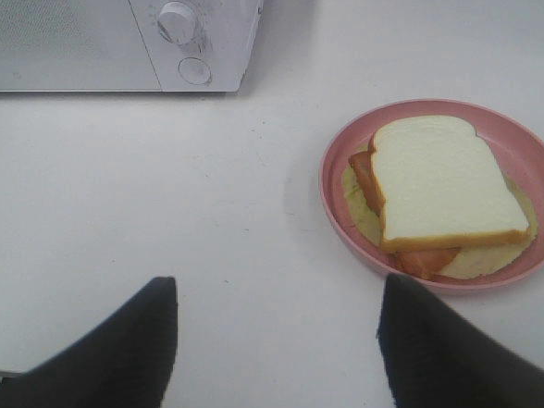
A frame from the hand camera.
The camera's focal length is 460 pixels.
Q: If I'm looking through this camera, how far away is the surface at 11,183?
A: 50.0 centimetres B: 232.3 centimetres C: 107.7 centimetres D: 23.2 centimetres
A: A
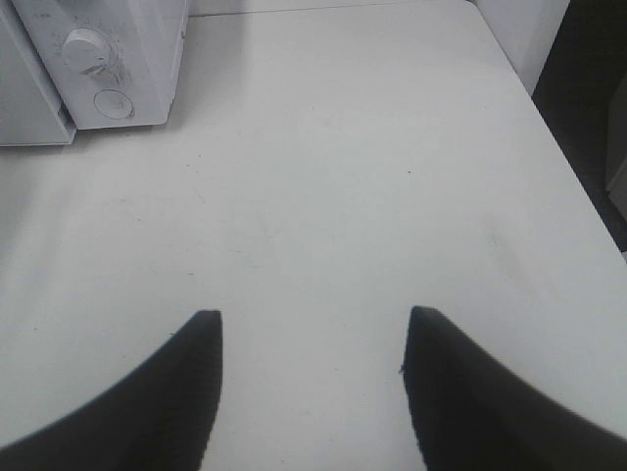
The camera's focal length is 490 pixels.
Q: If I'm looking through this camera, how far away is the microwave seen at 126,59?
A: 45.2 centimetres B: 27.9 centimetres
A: A
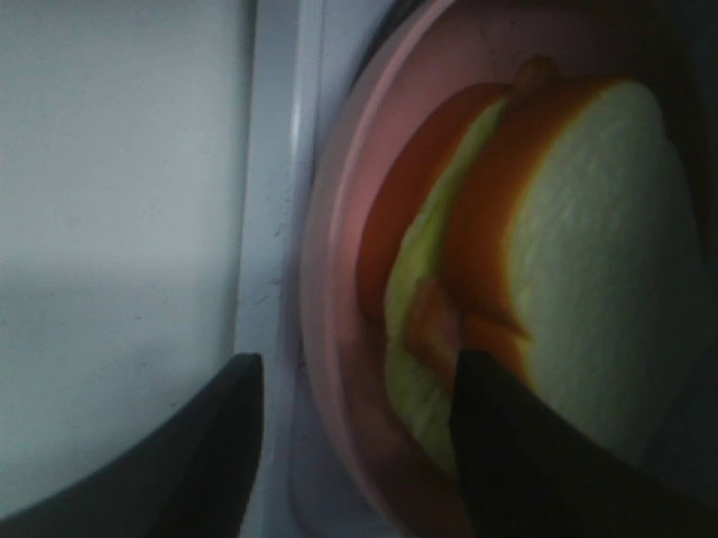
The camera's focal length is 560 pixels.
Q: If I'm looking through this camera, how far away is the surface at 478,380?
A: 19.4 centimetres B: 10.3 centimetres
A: B
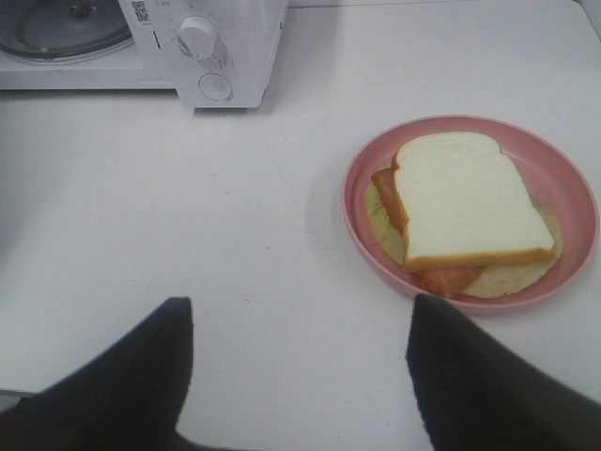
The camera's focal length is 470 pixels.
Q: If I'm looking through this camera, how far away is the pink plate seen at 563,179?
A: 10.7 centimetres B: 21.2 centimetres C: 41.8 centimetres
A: C
